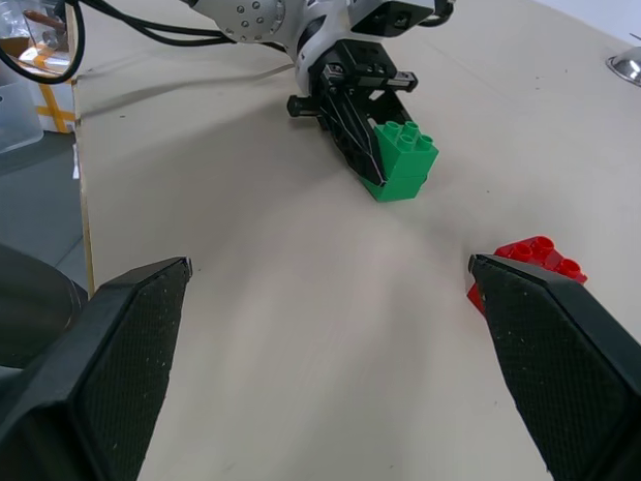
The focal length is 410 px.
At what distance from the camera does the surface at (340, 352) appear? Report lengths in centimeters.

19.7

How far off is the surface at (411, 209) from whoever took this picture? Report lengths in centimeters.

27.8

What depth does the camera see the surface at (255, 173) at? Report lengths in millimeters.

275

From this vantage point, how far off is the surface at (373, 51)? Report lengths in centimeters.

28.1

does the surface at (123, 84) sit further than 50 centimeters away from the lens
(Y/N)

N

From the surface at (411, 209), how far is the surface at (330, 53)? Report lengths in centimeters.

11.9

